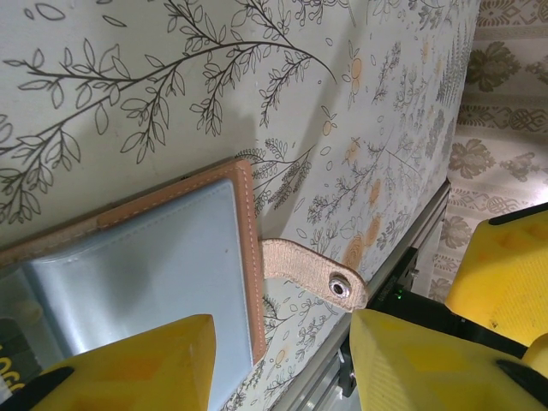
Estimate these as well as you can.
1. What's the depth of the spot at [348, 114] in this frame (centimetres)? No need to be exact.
Roughly 20 centimeters.
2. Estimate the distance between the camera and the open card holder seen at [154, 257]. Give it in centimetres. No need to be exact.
Roughly 10 centimeters.
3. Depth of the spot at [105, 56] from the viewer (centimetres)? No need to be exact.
Roughly 8 centimeters from the viewpoint.
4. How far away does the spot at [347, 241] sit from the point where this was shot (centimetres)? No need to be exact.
Its depth is about 24 centimeters.
